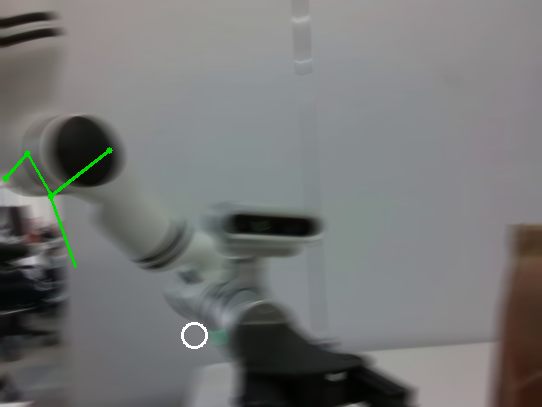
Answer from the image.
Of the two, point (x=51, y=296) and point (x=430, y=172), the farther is point (x=51, y=296).
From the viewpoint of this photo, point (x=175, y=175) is 865 millimetres away.
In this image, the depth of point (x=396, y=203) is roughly 870 millimetres.
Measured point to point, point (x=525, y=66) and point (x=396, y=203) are 308 millimetres apart.
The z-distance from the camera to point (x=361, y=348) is 886 millimetres.
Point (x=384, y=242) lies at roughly 874 millimetres from the camera.
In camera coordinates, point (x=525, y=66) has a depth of 856 millimetres.
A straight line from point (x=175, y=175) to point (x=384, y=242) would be 373 millimetres long.
